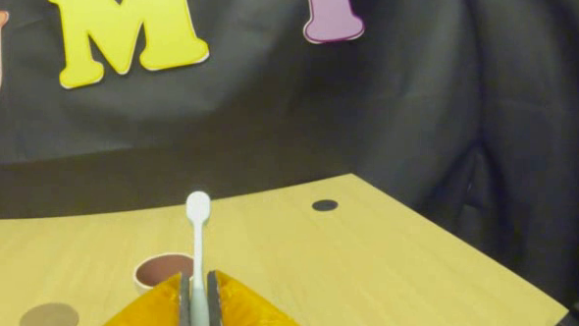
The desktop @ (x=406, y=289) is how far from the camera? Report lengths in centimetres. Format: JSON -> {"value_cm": 37.1}
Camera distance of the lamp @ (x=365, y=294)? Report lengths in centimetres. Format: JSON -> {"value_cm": null}
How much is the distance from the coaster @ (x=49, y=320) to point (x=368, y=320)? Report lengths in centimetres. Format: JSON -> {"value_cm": 41.3}
